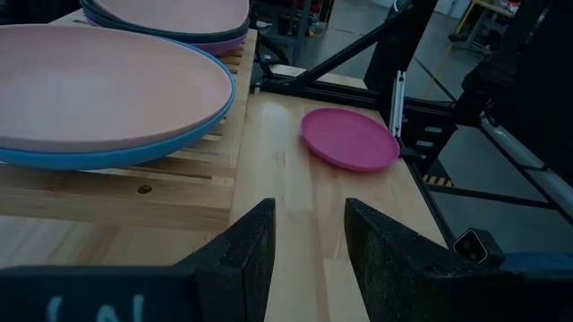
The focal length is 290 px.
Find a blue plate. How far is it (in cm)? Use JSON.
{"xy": [128, 156], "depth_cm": 15.6}
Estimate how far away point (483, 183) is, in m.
2.17
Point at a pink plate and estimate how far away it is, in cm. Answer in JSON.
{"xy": [345, 137], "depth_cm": 60.2}
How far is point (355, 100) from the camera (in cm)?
71.9
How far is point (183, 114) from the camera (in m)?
0.22
